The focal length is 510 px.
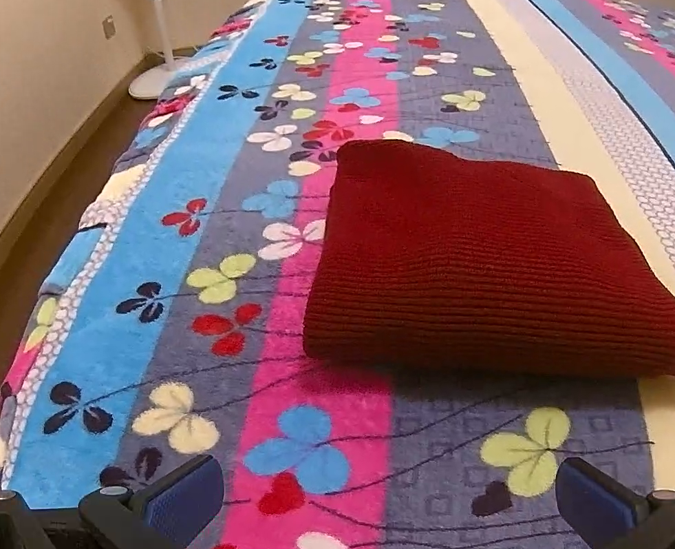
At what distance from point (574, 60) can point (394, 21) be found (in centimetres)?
41.7

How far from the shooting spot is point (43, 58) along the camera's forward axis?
147.9 cm

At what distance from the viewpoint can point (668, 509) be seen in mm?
75

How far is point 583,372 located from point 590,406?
0.039 metres

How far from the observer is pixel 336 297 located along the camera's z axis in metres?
0.382

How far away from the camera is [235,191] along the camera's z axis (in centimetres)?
61.3

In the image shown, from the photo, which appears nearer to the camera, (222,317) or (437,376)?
(437,376)

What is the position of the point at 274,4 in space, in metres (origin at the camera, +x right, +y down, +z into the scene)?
(-0.185, -0.730, 1.243)

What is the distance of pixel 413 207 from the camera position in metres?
0.432

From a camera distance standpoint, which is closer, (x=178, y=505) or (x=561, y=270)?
(x=178, y=505)

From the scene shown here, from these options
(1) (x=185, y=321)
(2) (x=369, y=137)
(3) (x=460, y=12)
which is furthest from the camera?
(3) (x=460, y=12)

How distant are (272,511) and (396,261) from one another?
0.207 m

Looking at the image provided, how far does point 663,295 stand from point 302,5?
1185mm

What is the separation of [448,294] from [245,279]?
0.219 meters

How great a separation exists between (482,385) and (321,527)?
0.171m

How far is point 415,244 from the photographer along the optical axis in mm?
396

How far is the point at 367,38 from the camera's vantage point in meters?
1.003

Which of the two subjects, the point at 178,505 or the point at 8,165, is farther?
the point at 8,165

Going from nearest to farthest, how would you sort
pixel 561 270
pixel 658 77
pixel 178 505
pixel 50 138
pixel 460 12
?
pixel 178 505 < pixel 561 270 < pixel 658 77 < pixel 460 12 < pixel 50 138

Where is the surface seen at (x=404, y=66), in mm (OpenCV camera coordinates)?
(114, -384, 883)

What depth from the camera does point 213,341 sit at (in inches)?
17.54

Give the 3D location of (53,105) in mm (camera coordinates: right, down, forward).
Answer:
(-1033, -635, 1582)

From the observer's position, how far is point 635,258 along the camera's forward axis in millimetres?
399
